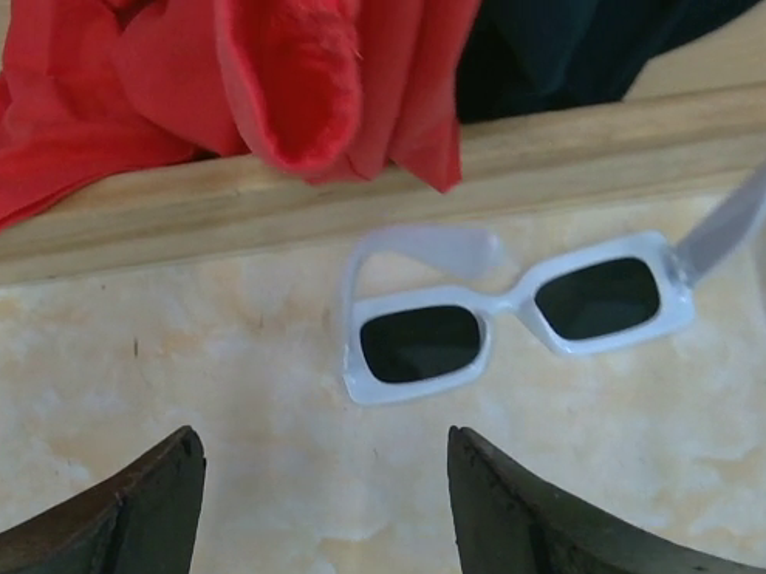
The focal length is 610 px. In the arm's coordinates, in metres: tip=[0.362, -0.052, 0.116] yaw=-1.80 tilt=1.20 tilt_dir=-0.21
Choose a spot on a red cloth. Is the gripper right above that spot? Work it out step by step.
Red cloth: pixel (325, 85)
Going straight down, the gripper lands at: (344, 493)
Error right in the picture ≈ 0.005 m, after correcting for the viewing angle (in raw pixels, the point is left of the landing spot)
Error up in the picture ≈ 0.049 m
Picture right, in the arm's axes = (cos(yaw), sin(yaw)) = (cos(-1.80), sin(-1.80)) = (-0.227, -0.974)
Picture up, in the arm's axes = (-sin(yaw), cos(yaw)) = (0.974, -0.227)
Move = error right * picture right + error up * picture up = 0.005 * (-0.227, -0.974) + 0.049 * (0.974, -0.227) = (0.047, -0.016) m
Goal = tip + move = (0.362, -0.052) + (0.047, -0.016) = (0.409, -0.068) m
Length of the move = sqrt(0.047^2 + (-0.016)^2) = 0.050 m
Lined up (within 0.02 m)? 0.050 >= 0.02, so no
